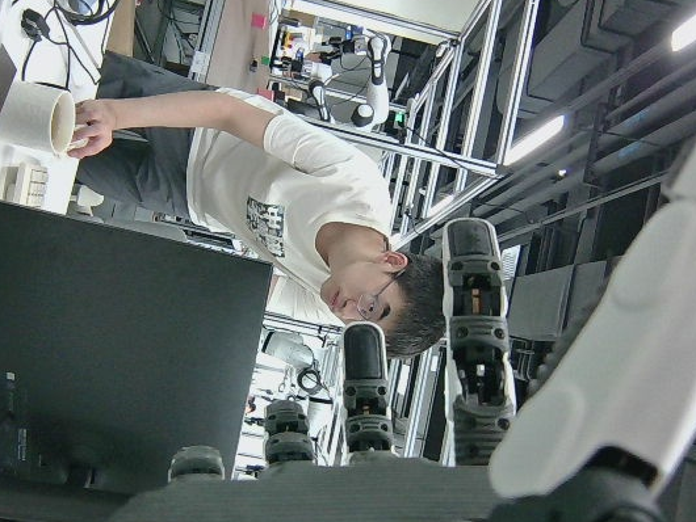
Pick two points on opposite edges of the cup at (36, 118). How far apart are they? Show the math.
True span ~ 8.4 cm
Edges: (29, 148), (44, 86)
Span in pixels = sqrt((44 - 29)**2 + (148 - 86)**2) = 64 px
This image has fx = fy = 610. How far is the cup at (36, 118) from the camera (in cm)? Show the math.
Depth = focal length * true span / span in pixels = 610 * 8.4 / 64 = 80.1 cm
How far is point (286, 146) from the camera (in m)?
1.36
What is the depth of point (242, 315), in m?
0.62
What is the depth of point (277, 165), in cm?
144.4
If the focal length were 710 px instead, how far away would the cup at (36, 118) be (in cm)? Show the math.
Depth = focal length * true span / span in pixels = 710 * 8.4 / 64 = 93.2 cm
